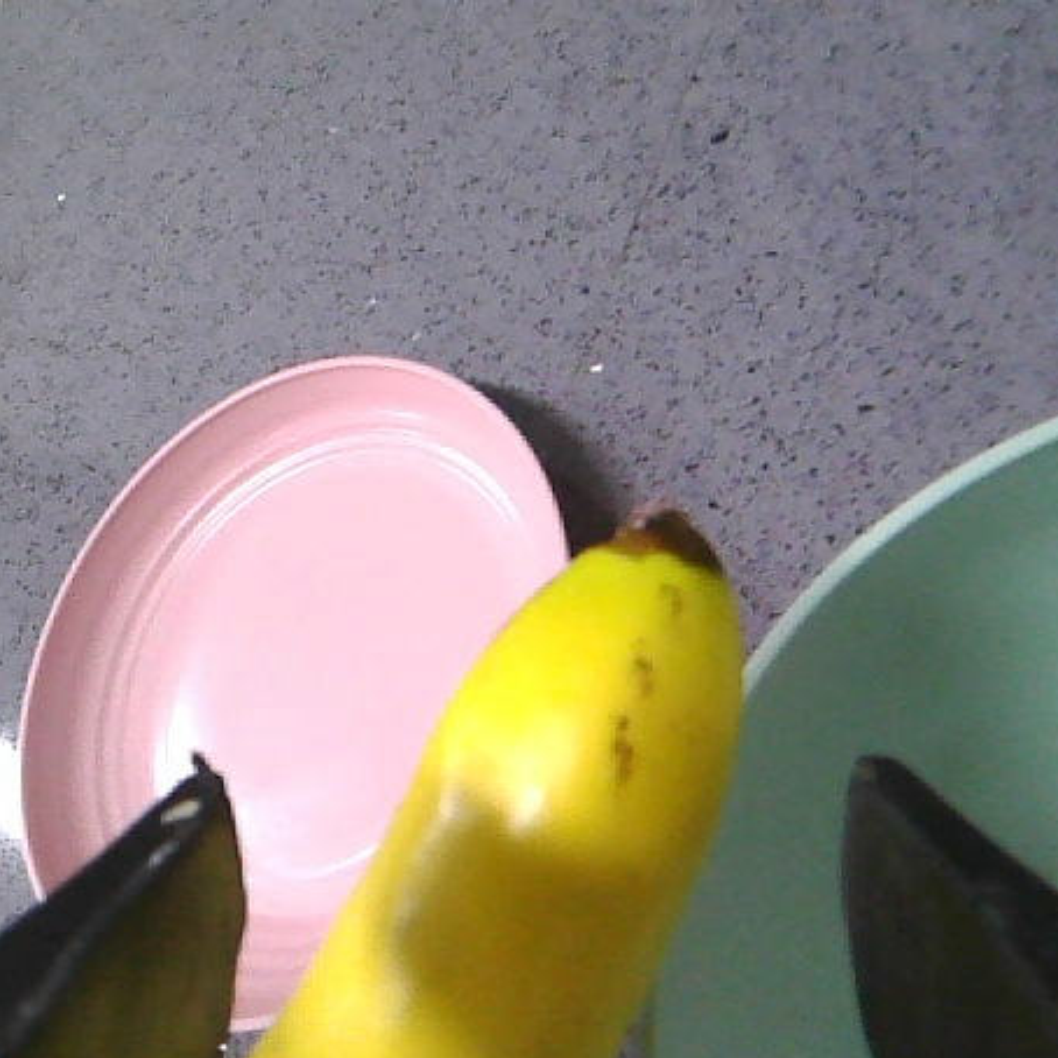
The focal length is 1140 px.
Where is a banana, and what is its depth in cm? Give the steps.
Location: (476, 984)
Endpoints: (408, 793), (666, 943)
Span in pixels = √((666 − 408)² + (943 − 793)²) = 298 px
True span ≈ 3.7 cm
Depth = focal length × true span / span in pixels = 1140 × 3.7 / 298 = 14.2 cm
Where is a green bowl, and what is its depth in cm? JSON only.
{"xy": [1040, 635], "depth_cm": 20.9}
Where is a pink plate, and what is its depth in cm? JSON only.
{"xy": [285, 595], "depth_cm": 36.9}
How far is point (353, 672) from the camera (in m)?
0.344
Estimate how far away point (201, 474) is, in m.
0.393
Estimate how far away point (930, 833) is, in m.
0.095
